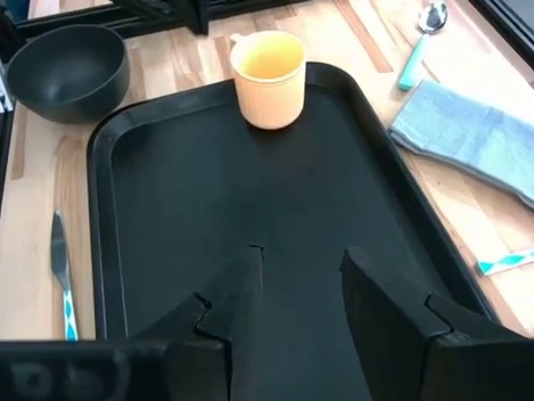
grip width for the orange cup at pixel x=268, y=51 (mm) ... 80
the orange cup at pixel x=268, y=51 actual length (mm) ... 115
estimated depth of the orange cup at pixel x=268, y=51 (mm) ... 452
